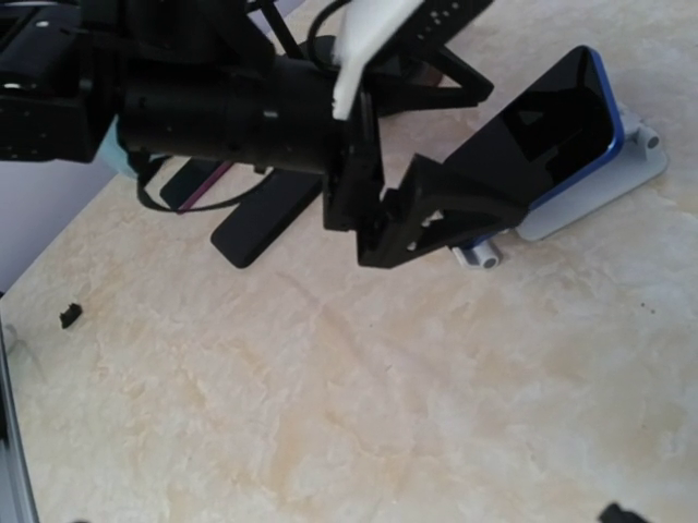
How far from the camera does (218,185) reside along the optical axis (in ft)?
1.90

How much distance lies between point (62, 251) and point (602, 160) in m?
0.66

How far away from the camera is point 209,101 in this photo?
248 millimetres

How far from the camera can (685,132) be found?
0.34m

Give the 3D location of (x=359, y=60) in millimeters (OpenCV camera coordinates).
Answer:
(7, -91, 242)

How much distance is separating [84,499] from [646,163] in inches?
18.99

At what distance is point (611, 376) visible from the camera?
0.27m

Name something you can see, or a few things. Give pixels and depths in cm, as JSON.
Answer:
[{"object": "phone", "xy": [556, 114], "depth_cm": 28.6}, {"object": "stand", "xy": [594, 191], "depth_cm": 34.4}]

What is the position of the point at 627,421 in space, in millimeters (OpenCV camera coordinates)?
(142, 80, 255)

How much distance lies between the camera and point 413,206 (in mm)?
243

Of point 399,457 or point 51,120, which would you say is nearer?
point 51,120

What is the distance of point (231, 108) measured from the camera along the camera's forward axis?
25.1cm

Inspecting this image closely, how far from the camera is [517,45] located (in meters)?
0.48

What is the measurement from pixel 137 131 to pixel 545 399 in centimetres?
24.9

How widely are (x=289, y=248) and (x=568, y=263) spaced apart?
227mm

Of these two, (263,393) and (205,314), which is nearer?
(263,393)

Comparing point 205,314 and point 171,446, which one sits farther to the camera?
point 205,314

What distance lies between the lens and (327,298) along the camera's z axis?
406mm
